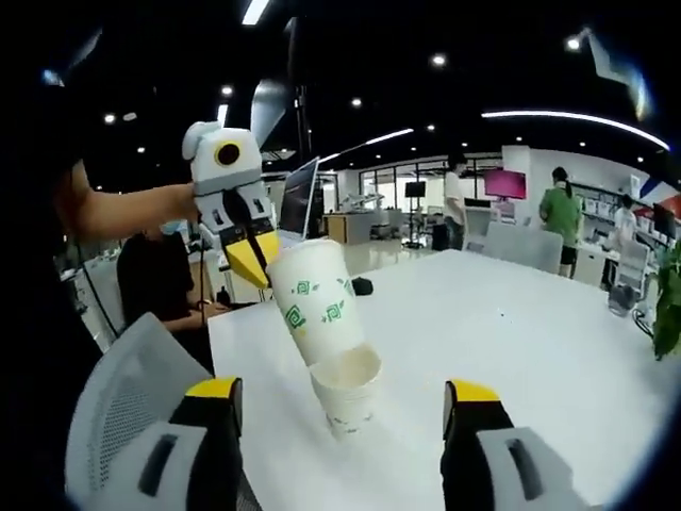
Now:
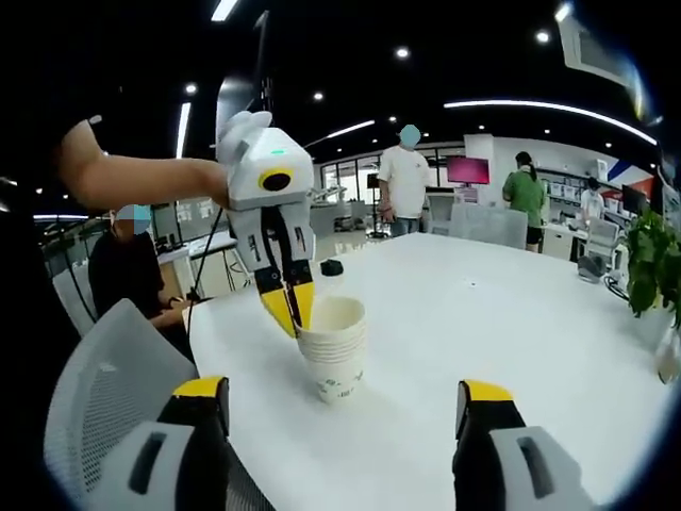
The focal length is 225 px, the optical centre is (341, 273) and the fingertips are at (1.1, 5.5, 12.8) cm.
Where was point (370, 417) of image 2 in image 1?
[374, 451]
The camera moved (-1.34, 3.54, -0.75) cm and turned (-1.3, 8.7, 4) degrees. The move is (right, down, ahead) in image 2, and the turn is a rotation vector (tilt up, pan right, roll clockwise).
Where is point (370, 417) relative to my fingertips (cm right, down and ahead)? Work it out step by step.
Match in image 1: (374, 451)
Lens distortion: too large to triangulate
Estimated depth: about 21.3 cm
Right of the camera: about 3.3 cm
Down from the camera: about 16.2 cm
From the fingertips = (right, down, depth) - fingertips = (3.3, 16.2, 21.3) - (1.1, 5.5, 12.8) = (2.2, 10.7, 8.5) cm
Is that point where the fingertips would close? no
